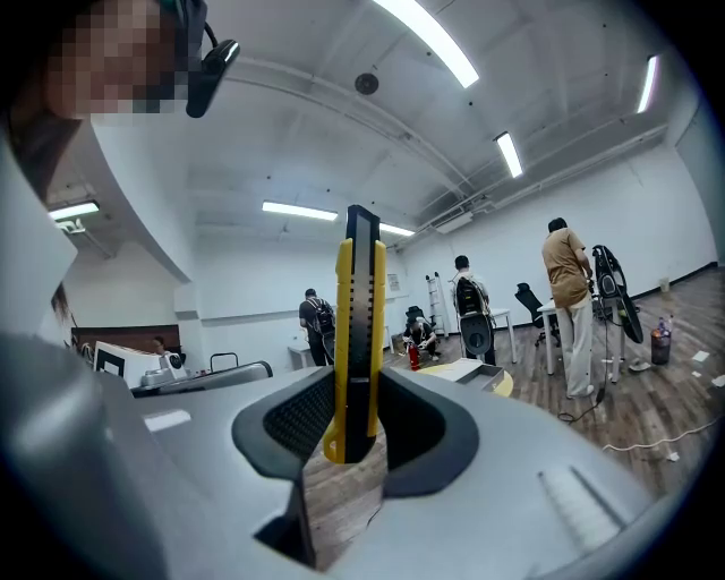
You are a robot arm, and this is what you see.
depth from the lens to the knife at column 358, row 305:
0.10 metres
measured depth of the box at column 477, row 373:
0.60 metres
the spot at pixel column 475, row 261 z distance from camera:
3.41 metres
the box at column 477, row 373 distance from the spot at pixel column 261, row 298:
3.21 metres
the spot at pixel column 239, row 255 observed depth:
2.76 metres
